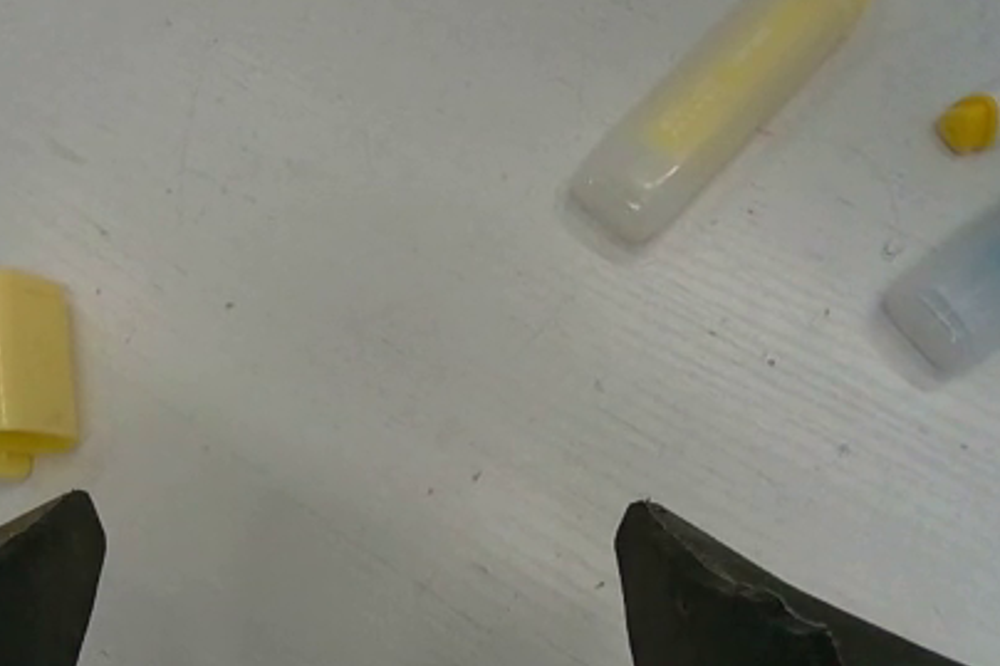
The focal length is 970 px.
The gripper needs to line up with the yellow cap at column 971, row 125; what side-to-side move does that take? right by 13.4 cm
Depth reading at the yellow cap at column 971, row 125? 21.5 cm
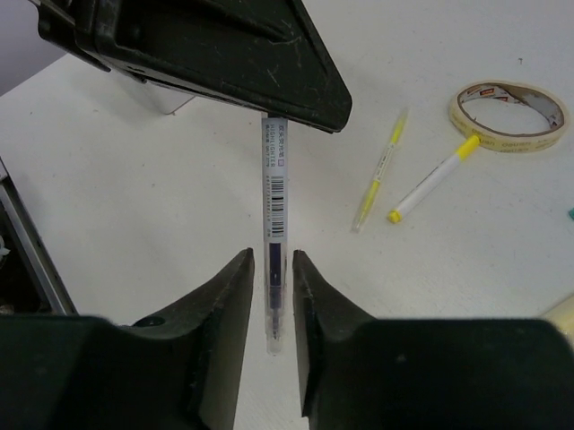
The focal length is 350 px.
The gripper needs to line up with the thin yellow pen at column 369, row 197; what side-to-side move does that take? right by 8.4 cm
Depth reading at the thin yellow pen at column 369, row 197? 33.7 cm
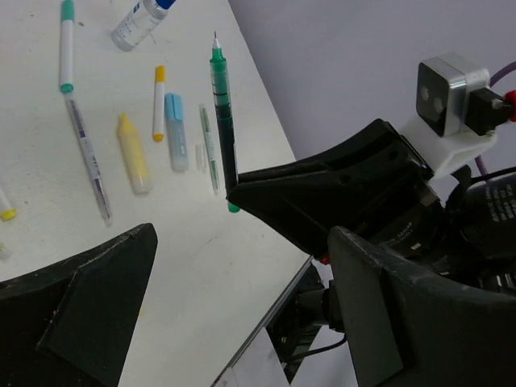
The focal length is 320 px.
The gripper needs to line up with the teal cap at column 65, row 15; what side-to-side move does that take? left by 21.7 cm
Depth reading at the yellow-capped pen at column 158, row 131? 43.1 cm
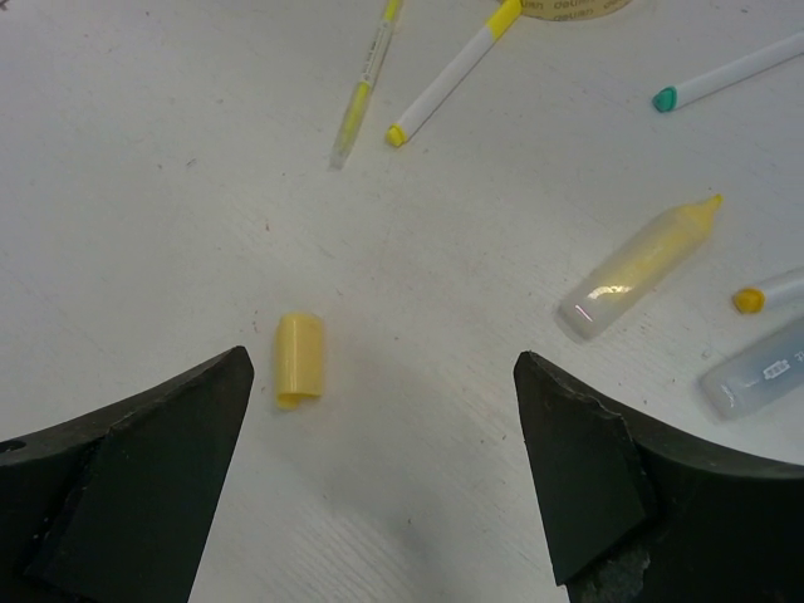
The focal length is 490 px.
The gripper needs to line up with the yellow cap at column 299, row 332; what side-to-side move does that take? left by 4.3 cm
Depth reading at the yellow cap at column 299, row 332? 23.6 cm
